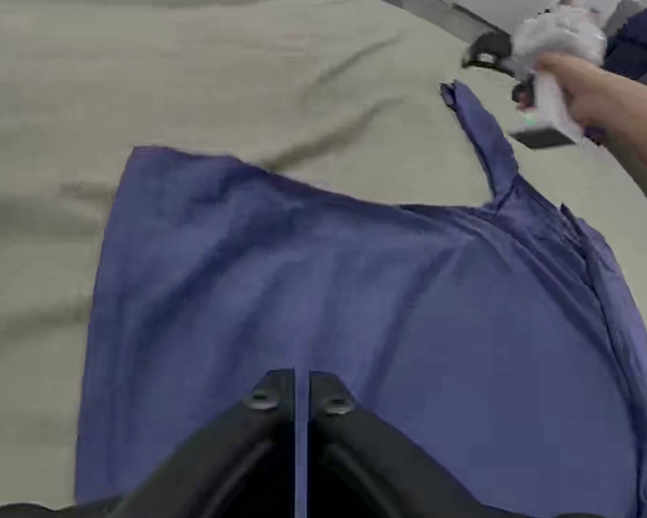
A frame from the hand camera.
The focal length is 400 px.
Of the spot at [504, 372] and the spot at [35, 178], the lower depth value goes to the spot at [35, 178].
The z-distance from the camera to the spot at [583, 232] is 0.469 meters.
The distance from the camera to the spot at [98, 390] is 0.169 meters.
